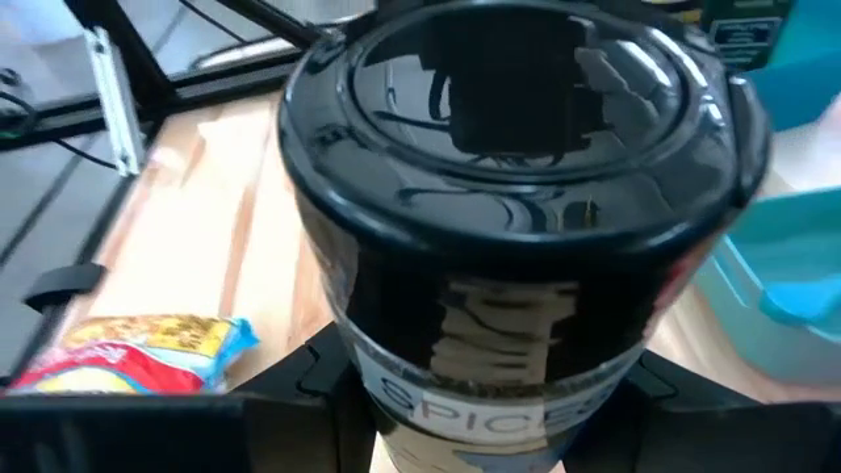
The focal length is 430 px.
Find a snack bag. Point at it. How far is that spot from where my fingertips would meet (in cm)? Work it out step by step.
Where the fingertips would meet: at (462, 310), depth ≈ 10.9 cm
Snack bag: at (145, 354), depth ≈ 23.4 cm
Ahead = object depth − fingertip depth = 23.4 − 10.9 = 12.5 cm
Right of the fingertips ≈ -16.3 cm
Down from the fingertips ≈ 4.6 cm
Distance = √(ahead² + right² + down²) = √(12.5² + (-16.3)² + 4.6²) = 21.0 cm
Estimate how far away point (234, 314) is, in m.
0.299
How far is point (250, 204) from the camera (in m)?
0.376
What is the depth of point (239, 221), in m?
0.364
